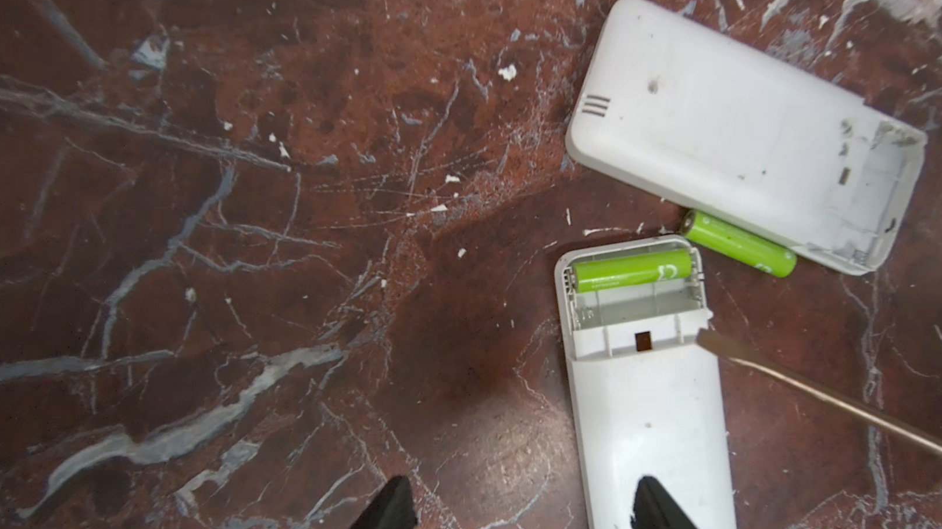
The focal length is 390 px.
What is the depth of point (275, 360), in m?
0.145
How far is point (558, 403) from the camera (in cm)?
15.3
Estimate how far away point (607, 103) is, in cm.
13.3
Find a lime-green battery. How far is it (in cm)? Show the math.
Location: (706, 230)
Edges: (684, 220), (793, 268)
Apparent span = sqrt((793 - 684)^2 + (268 - 220)^2) = 119 px
Actual span: about 4.5 cm
Distance = focal length * actual span / apparent span = 390 * 4.5 / 119 = 14.7 cm
